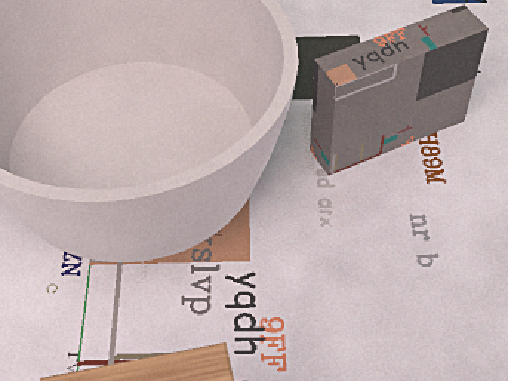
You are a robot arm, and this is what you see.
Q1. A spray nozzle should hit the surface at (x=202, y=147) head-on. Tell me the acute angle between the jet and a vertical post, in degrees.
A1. approximately 0°

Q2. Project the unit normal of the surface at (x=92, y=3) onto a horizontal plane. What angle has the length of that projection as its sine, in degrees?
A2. approximately 77°

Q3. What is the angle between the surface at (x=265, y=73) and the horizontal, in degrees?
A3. approximately 76°

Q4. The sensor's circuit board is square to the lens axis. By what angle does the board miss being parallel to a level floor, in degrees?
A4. approximately 39°

